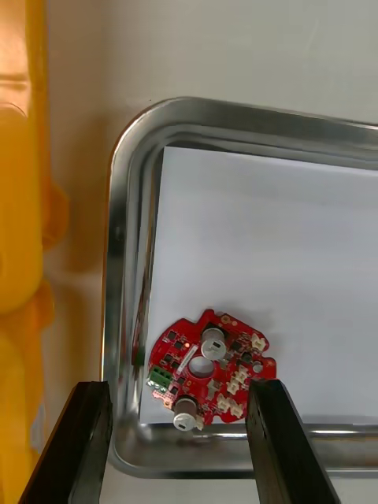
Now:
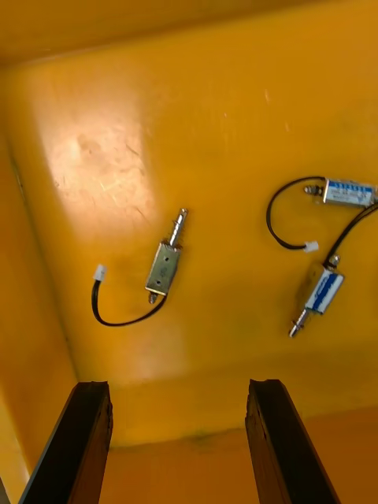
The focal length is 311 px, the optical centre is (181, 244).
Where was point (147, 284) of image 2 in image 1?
out of view
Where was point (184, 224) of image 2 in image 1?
out of view
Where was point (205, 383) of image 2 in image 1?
out of view
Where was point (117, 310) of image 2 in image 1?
out of view
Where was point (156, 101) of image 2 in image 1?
out of view
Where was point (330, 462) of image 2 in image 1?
out of view
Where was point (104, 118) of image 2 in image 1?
out of view
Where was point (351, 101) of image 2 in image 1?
out of view
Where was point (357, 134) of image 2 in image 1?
out of view
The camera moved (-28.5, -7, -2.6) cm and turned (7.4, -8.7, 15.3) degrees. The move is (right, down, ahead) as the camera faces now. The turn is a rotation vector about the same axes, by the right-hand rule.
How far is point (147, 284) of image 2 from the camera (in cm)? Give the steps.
Same point in image 1: out of view, so can't triangulate
Depth ≈ 18.8 cm
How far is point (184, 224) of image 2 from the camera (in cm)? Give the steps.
Same point in image 1: out of view, so can't triangulate
Depth ≈ 19.7 cm
